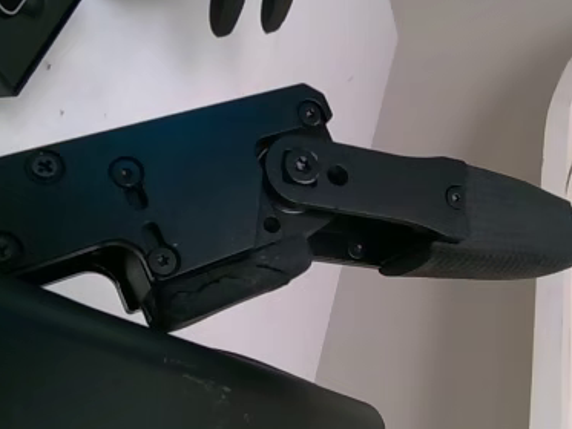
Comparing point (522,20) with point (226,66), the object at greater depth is point (522,20).
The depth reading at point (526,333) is 77 cm.
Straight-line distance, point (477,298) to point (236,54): 49 cm.
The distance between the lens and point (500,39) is 105 cm.
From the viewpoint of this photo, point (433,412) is 76 cm away.
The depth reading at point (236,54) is 55 cm.
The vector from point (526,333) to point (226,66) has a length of 53 cm.
